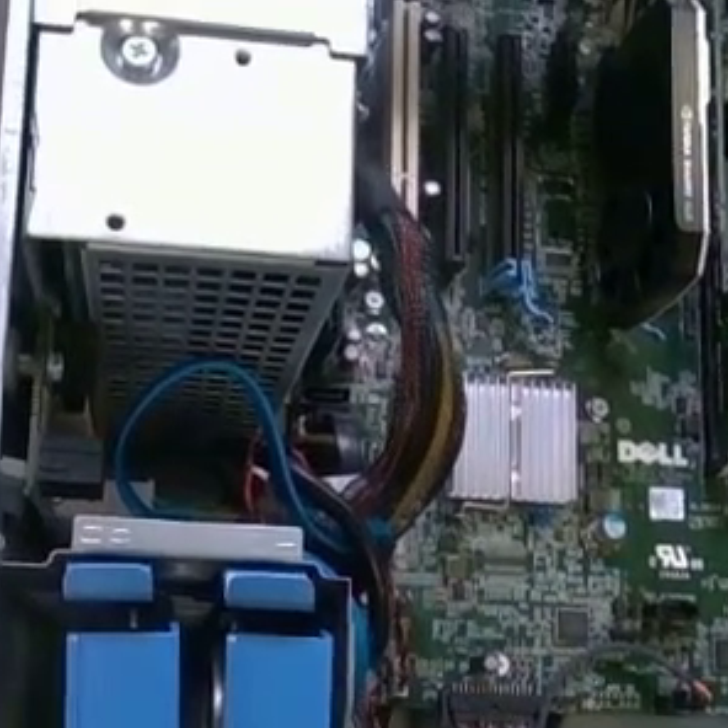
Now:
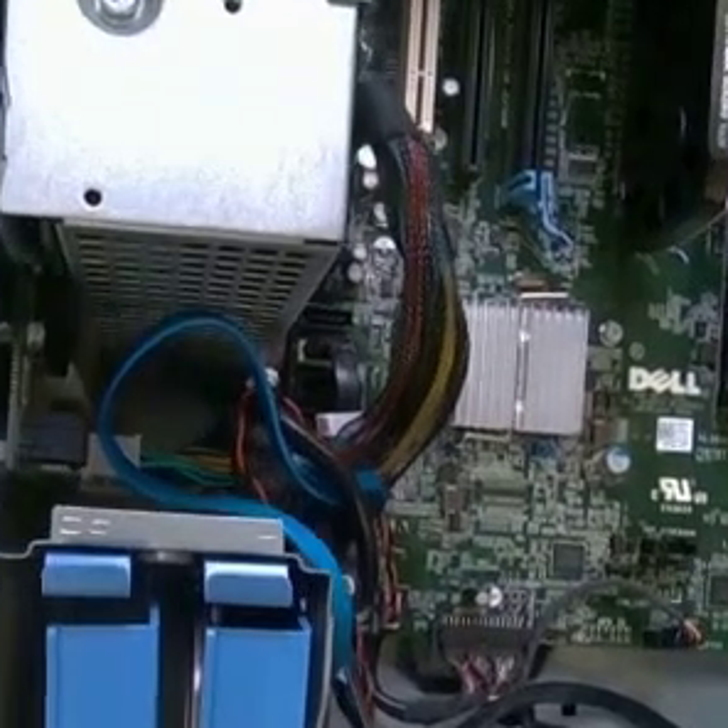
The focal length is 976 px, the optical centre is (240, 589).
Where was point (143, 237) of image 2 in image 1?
[162, 262]
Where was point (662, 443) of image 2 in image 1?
[655, 512]
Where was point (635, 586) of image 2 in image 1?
[642, 651]
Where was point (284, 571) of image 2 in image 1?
[304, 576]
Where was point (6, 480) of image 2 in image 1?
[24, 515]
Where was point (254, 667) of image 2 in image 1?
[277, 673]
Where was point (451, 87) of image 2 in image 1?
[432, 188]
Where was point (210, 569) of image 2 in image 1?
[230, 575]
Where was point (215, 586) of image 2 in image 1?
[235, 590]
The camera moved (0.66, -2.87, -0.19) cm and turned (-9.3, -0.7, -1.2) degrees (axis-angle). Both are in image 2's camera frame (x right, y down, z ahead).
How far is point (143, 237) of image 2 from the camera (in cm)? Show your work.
Match in image 1: (162, 262)
Lens distortion: small
Without the rotation = (162, 262) rotated by (9.3, 0.7, 1.2) degrees = (178, 73)
Disparity in y = 73 - 237 = -164 px
Pixels from centre = 73 - 589 = -516 px
Depth = (focal length * move down - pixels from centre * move ahead) / disparity = (976 * (-2.87) - (-516) * (-0.19)) / (-164) = (-2801.12 - 98.04) / (-164) = -2899.16 / (-164) = 17.7 cm
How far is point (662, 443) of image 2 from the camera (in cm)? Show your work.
Match in image 1: (655, 512)
Lens distortion: small
Without the rotation = (655, 512) rotated by (9.3, 0.7, 1.2) degrees = (683, 357)
Disparity in y = 357 - 443 = -86 px
Pixels from centre = 357 - 589 = -232 px
Depth = (focal length * move down - pixels from centre * move ahead) / disparity = (976 * (-2.87) - (-232) * (-0.19)) / (-86) = (-2801.12 - 44.08) / (-86) = -2845.2 / (-86) = 33.1 cm
